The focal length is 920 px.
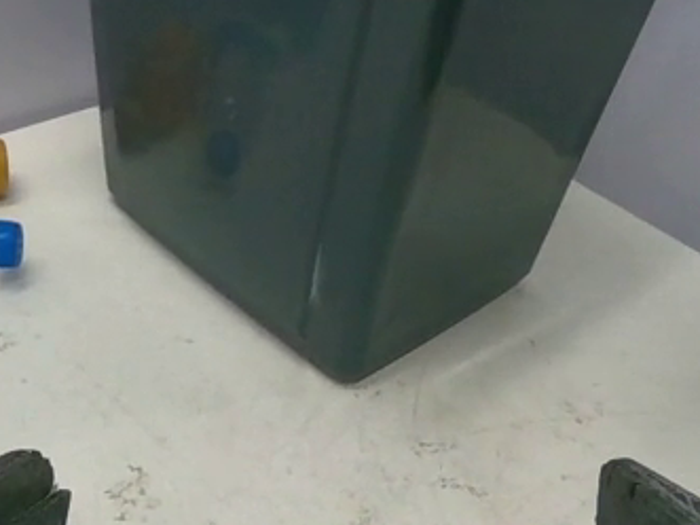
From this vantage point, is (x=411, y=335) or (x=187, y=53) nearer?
(x=187, y=53)

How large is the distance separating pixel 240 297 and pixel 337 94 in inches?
7.46

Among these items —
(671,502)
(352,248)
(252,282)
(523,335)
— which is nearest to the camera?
(671,502)

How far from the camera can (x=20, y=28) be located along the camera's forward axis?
711mm

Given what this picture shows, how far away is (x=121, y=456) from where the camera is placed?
50.3cm

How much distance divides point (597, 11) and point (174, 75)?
0.797 ft

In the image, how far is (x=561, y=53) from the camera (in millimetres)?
507

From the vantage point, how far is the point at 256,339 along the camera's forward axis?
23.56 inches

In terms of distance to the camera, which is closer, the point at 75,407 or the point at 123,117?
the point at 75,407

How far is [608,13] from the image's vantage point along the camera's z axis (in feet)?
1.71

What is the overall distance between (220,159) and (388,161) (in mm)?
132

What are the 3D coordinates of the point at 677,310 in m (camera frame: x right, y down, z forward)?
(0.253, 0.037, 0.704)

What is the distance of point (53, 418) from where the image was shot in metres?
0.52

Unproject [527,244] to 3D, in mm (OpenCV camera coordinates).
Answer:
(125, -12, 650)

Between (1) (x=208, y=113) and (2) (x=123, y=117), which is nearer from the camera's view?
(1) (x=208, y=113)

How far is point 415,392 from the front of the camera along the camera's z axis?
581 mm

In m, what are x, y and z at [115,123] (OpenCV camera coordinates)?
(-0.158, -0.092, 0.633)

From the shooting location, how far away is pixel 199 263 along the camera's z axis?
0.62 m

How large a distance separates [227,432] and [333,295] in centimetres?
10.1

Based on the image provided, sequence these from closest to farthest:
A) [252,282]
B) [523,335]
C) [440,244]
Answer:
[440,244] < [252,282] < [523,335]

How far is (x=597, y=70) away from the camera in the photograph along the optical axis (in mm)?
556

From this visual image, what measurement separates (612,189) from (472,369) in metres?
0.35

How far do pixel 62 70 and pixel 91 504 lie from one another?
412 mm
